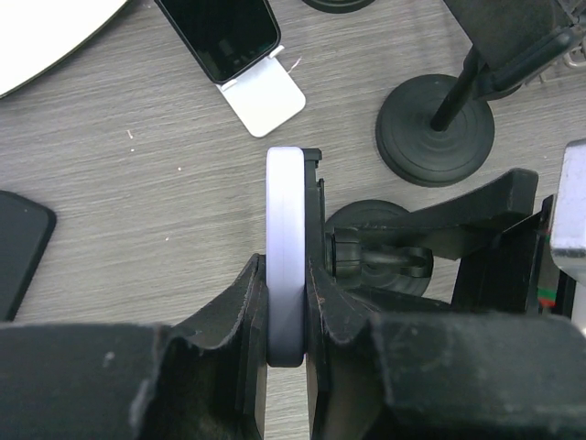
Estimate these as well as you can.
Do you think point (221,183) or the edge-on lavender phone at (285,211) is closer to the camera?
The edge-on lavender phone at (285,211).
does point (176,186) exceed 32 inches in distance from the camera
No.
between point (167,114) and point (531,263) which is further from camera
Point (167,114).
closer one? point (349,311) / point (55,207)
Point (349,311).
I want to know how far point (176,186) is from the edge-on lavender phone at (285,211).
10.9 inches.
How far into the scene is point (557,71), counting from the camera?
13.9 inches.
